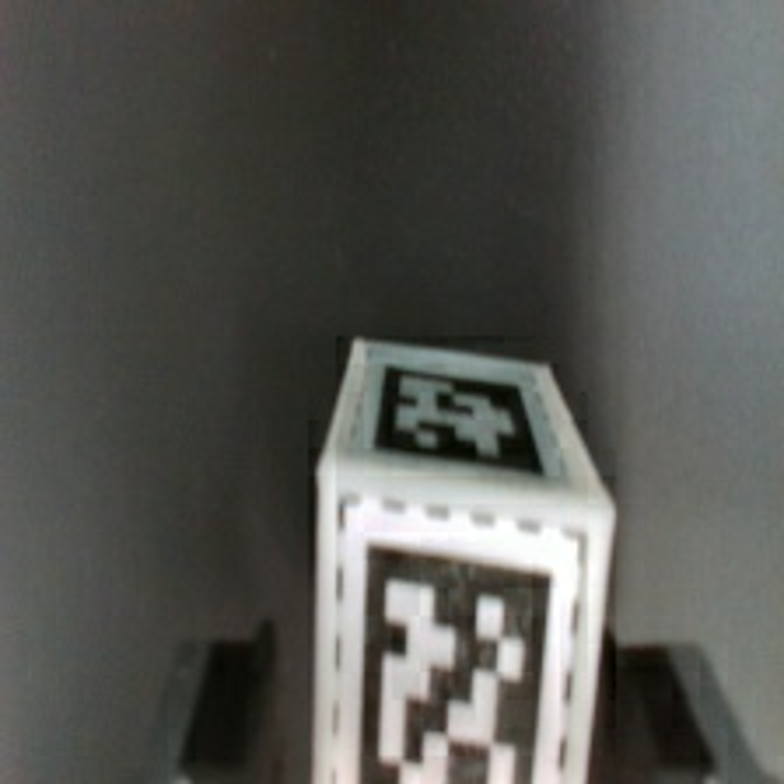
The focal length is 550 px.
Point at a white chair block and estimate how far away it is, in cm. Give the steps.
Position in the image: (463, 526)
Edges: (315, 561), (606, 565)
Apparent span = sqrt((606 - 315)**2 + (565 - 561)**2) = 291 px
Physical span ~ 3.1 cm
Distance = focal length * physical span / apparent span = 550 * 3.1 / 291 = 5.9 cm
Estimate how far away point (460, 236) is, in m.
0.08
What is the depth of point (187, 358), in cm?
8.9
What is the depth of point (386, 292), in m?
0.09
